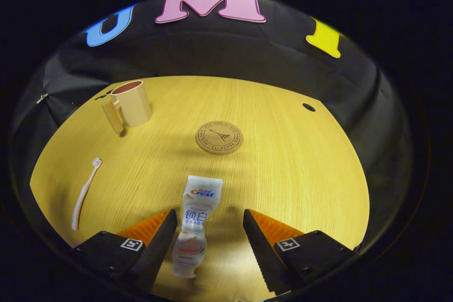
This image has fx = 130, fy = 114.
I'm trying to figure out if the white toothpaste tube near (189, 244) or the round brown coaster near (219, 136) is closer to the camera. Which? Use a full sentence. In the comparison between the white toothpaste tube near (189, 244) and the round brown coaster near (219, 136), the closer to the camera is the white toothpaste tube.
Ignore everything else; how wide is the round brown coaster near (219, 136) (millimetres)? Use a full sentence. Edge to edge, the round brown coaster near (219, 136) spans 94 millimetres.
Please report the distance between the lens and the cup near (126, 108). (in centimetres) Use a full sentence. From where the picture was taken, the cup near (126, 108) is about 22.5 centimetres away.
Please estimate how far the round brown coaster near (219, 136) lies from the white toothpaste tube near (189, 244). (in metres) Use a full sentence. In the real scene, the round brown coaster near (219, 136) and the white toothpaste tube near (189, 244) are separated by 0.215 metres, point to point.
